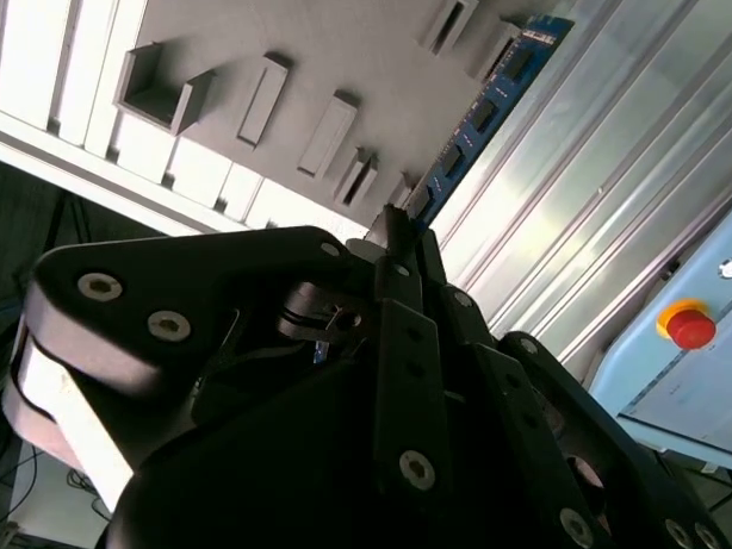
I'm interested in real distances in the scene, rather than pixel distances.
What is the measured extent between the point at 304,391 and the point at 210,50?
27.1 centimetres

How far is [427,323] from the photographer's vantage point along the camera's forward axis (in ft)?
0.33

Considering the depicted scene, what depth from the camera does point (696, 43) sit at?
28.5 centimetres

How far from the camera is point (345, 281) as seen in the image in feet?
0.37

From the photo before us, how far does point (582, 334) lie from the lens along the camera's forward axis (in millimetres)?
404

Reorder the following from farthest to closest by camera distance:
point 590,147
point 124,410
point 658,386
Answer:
1. point 658,386
2. point 590,147
3. point 124,410

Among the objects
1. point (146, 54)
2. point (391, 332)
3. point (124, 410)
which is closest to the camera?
point (124, 410)

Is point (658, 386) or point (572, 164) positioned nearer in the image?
point (572, 164)

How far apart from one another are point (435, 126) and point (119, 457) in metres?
0.28

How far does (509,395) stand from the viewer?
8.9 centimetres

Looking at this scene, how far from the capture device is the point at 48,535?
1.76 meters

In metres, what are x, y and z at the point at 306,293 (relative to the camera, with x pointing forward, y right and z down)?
(0.105, -0.013, 0.004)

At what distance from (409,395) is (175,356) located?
0.121ft

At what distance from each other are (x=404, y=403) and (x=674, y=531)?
0.05 metres

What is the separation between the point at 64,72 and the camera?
29.8 centimetres

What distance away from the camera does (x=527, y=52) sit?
0.14 meters

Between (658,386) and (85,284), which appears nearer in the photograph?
(85,284)

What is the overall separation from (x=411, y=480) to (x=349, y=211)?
285 mm

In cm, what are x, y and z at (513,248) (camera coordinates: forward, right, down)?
(36.1, 11.3, -2.0)

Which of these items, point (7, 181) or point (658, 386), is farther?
point (7, 181)

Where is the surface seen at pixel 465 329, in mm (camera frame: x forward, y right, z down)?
(115, 24, 13)

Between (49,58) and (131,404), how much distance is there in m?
0.32

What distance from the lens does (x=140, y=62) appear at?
0.26m
